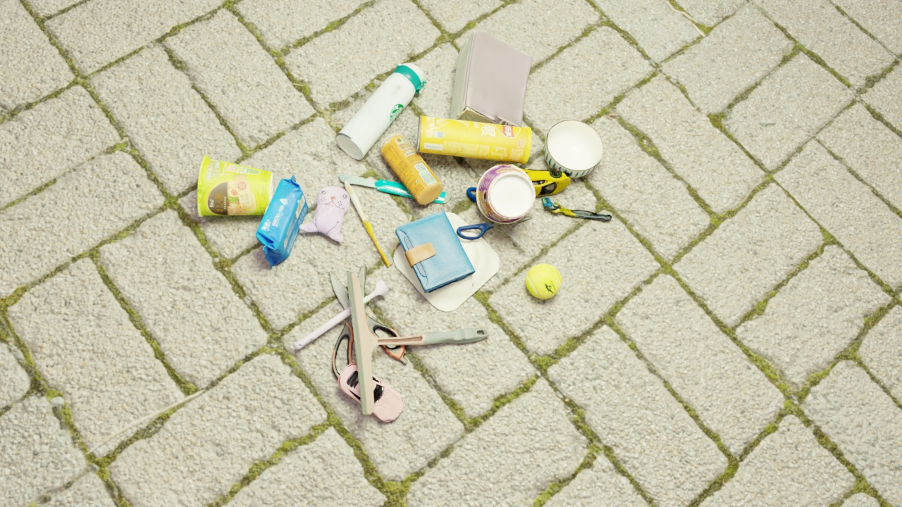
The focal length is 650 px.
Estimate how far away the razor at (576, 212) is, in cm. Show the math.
Opposite edges: (541, 200), (611, 219)
True size across the line of sight ≈ 14.0 cm
Size in the image = sqrt((611 - 541)^2 + (219 - 200)^2) = 73 px
Depth = focal length * true size / size in the image = 650 * 14.0 / 73 = 124.7 cm
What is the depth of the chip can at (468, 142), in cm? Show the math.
Opposite edges: (418, 134), (531, 146)
True size across the line of sight ≈ 21.4 cm
Size in the image = sqrt((531 - 418)^2 + (146 - 134)^2) = 114 px
Depth = focal length * true size / size in the image = 650 * 21.4 / 114 = 122.0 cm
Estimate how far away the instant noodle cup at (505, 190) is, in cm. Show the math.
Opposite edges: (475, 194), (536, 194)
True size across the line of sight ≈ 11.0 cm
Size in the image = 536 - 475 = 61 px
Depth = focal length * true size / size in the image = 650 * 11.0 / 61 = 117.2 cm
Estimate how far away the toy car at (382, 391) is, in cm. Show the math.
Opposite edges: (342, 370), (400, 415)
True size across the line of sight ≈ 12.3 cm
Size in the image = sqrt((400 - 342)^2 + (415 - 370)^2) = 73 px
Depth = focal length * true size / size in the image = 650 * 12.3 / 73 = 109.5 cm
